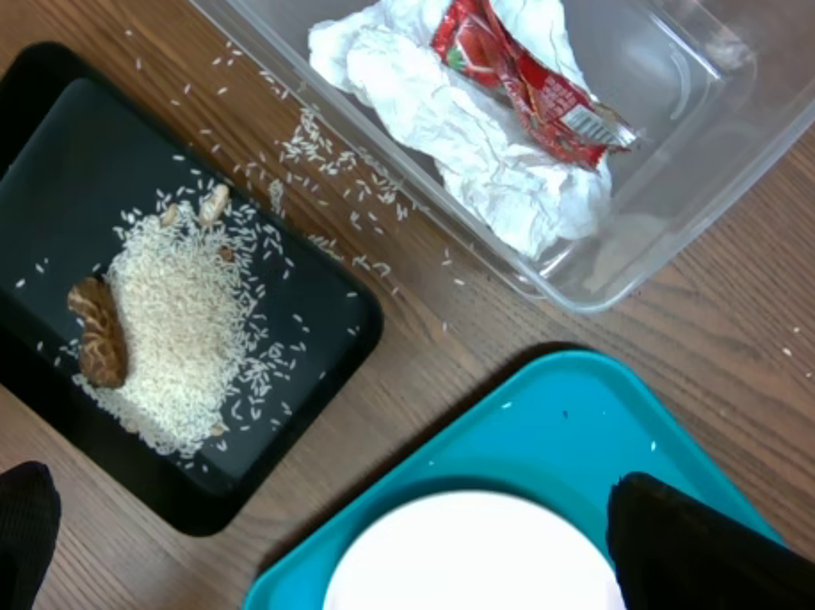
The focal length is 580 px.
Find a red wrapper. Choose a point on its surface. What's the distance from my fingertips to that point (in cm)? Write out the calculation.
Where the fingertips would meet: at (333, 497), depth ≈ 9.5 cm
Red wrapper: at (573, 127), depth ≈ 30.0 cm
Forward = object depth - fingertip depth = 30.0 - 9.5 = 20.5 cm
Right of the fingertips ≈ 12.3 cm
Down from the fingertips ≈ -12.0 cm
Distance = √(forward² + right² + down²) = √(20.5² + 12.3² + (-12.0)²) = 26.7 cm
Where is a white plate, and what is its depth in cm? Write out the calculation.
Location: (474, 550)
Opposite edges: (349, 550), (597, 550)
Span in the image = 597 - 349 = 248 px
Actual span ≈ 15.2 cm
Distance = focal length · actual span / span in the image = 580 · 15.2 / 248 = 35.5 cm
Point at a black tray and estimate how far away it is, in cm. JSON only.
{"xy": [59, 162], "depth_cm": 37.5}
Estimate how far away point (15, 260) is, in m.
0.382
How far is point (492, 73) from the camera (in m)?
0.316
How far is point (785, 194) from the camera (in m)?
0.340
